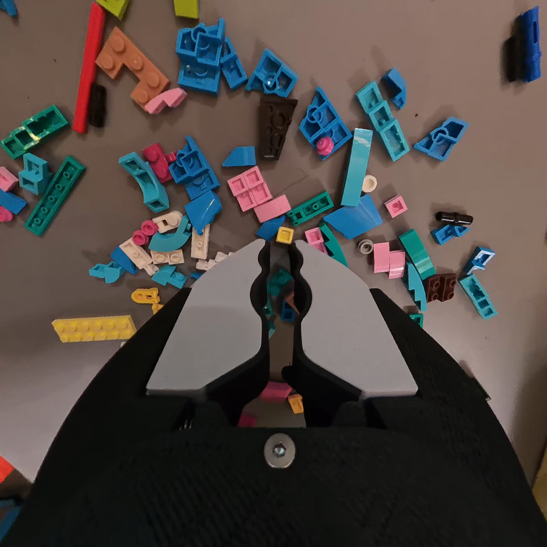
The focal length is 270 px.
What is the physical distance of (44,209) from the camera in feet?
0.461

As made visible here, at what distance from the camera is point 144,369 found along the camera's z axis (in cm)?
7.1

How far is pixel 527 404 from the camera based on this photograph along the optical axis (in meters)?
0.201

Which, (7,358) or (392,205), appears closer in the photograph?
(392,205)

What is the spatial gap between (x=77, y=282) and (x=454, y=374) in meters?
0.186

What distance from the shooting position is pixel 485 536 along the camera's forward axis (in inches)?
1.64

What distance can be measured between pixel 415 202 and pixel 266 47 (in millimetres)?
96

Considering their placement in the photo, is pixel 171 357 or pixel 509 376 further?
pixel 509 376

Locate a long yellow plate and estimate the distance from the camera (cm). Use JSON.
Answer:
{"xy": [93, 328], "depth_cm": 17.3}

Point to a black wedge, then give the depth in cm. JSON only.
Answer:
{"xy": [275, 126], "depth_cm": 11.5}

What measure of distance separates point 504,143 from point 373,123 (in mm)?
62

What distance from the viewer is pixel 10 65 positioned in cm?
11.2

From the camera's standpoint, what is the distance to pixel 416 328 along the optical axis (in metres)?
0.079

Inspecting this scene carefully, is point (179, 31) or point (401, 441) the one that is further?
point (179, 31)

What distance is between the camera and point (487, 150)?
4.68 inches

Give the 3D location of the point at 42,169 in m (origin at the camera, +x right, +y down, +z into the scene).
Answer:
(-0.103, -0.048, 0.125)

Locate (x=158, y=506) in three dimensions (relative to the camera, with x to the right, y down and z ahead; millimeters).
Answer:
(-18, 36, 46)

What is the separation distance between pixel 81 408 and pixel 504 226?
0.185m

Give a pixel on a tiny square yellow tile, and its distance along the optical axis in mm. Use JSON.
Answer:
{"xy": [284, 235], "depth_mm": 139}

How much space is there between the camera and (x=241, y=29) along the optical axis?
10.2cm
